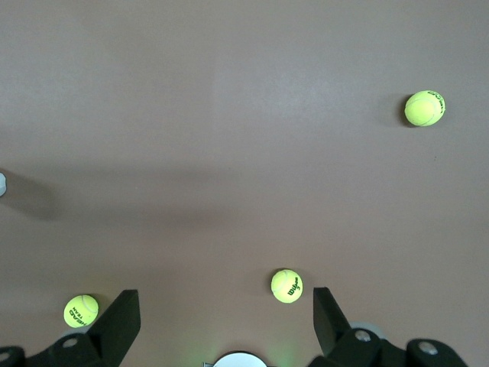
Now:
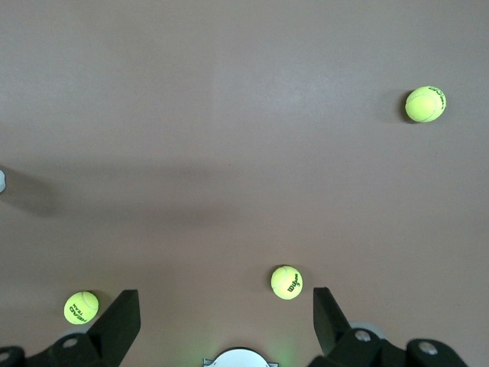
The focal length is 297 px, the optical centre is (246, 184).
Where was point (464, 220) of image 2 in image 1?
[464, 224]
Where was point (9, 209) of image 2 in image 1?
[10, 212]
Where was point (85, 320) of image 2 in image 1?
[85, 324]
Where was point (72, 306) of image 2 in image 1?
[72, 310]
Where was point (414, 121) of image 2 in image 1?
[413, 125]
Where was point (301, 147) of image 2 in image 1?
[301, 150]
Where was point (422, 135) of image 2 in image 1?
[421, 139]
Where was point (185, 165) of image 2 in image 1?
[185, 168]
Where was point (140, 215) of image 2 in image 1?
[140, 218]
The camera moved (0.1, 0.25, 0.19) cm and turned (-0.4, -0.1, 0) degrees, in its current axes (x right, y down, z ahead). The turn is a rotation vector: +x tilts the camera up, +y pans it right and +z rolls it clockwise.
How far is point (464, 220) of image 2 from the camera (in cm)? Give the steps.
In image 1: (464, 224)
Lens distortion: small
Corrected for the turn = (464, 224) rotated by (0.4, 0.1, 0) degrees = (465, 222)
Parallax in y = 222 − 220 = 2 px, too small to triangulate
Depth ≈ 64.1 cm
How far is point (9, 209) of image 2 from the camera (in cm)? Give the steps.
In image 1: (10, 212)
Lens distortion: small
Corrected for the turn = (10, 212) rotated by (0.4, 0.1, 0) degrees = (11, 210)
Parallax in x = 11 − 9 = 2 px, too small to triangulate
Depth ≈ 64.8 cm
